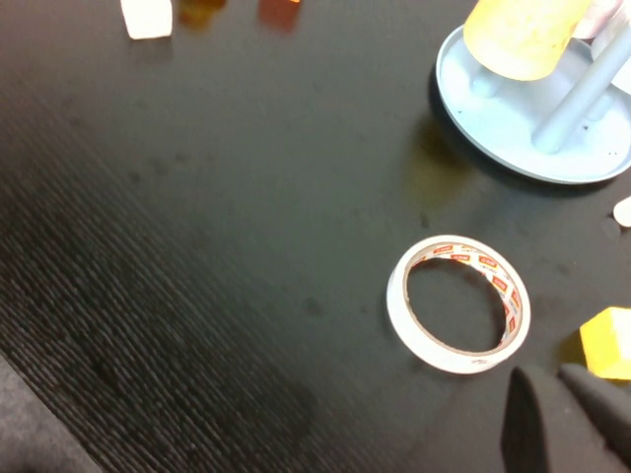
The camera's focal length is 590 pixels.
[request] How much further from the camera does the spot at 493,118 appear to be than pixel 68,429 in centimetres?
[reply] Estimated 16.6 cm.
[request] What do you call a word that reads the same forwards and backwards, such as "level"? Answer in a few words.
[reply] A palindrome
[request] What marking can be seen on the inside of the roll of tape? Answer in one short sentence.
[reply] It has a repeated red or orange printed design on a pale background.
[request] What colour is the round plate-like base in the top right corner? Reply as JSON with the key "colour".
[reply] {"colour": "light blue"}
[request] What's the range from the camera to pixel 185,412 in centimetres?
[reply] About 32.6 cm from the camera.
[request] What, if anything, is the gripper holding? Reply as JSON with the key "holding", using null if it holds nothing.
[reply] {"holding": null}
